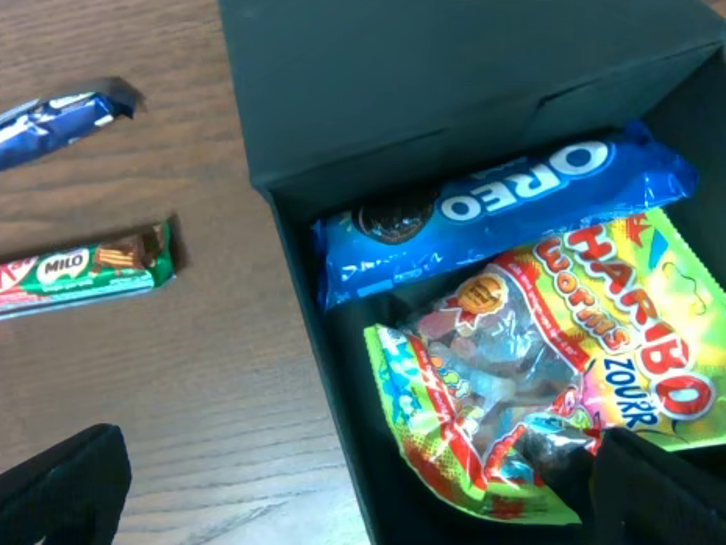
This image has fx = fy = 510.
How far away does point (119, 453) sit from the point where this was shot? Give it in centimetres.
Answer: 9.4 centimetres
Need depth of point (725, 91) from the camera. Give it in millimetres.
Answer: 208 millimetres
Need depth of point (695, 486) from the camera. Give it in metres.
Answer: 0.069 metres
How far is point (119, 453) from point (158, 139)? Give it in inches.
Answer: 9.3 inches
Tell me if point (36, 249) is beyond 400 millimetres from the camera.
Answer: no
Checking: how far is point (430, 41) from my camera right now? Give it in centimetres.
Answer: 22.9 centimetres
